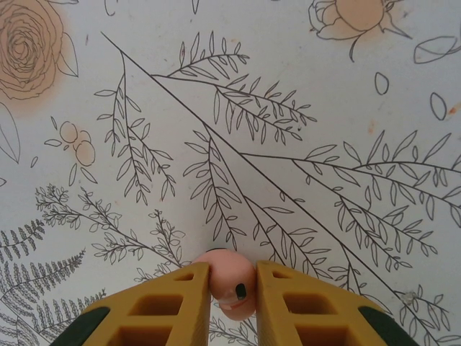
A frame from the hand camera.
the salmon-pink earbud broader than 4 cm
A. Yes
B. No
=> B. No
camera to the salmon-pink earbud distance pls
A. 8 cm
B. 13 cm
=> A. 8 cm
Depth of the floral desk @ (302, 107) from the viewer?
A. 8 cm
B. 15 cm
=> A. 8 cm
